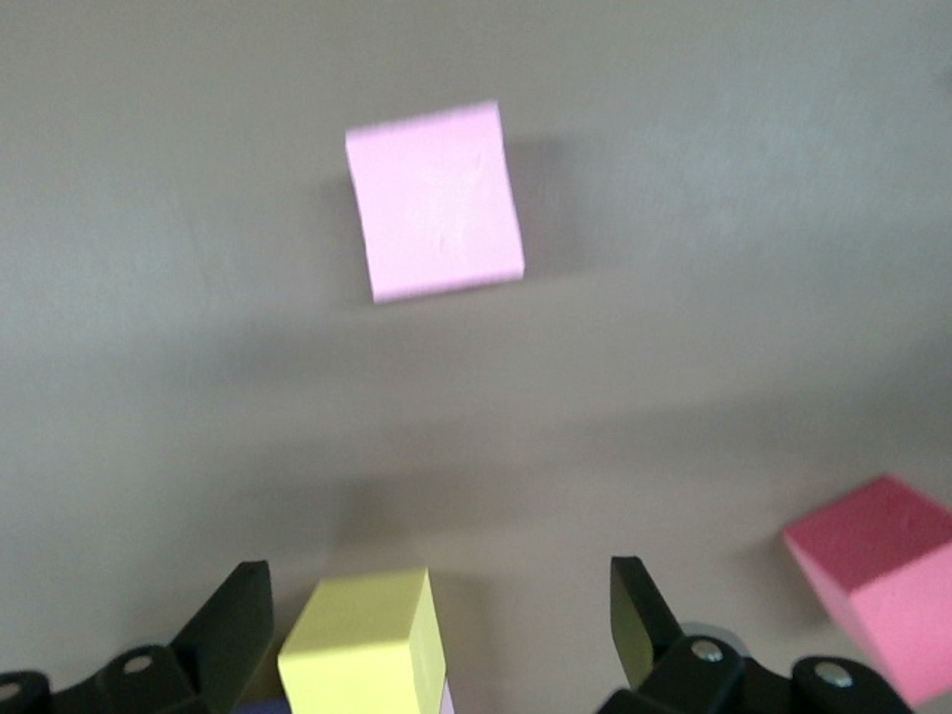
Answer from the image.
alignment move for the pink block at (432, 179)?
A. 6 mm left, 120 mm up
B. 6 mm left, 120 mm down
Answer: A
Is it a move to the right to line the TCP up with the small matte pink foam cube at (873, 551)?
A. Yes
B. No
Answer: A
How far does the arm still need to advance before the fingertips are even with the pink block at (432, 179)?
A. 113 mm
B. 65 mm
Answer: B
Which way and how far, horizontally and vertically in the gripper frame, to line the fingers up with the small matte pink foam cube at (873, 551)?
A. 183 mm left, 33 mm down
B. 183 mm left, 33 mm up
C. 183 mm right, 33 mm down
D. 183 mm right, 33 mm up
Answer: C
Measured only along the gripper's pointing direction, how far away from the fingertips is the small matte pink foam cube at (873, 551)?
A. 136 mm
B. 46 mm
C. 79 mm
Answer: C
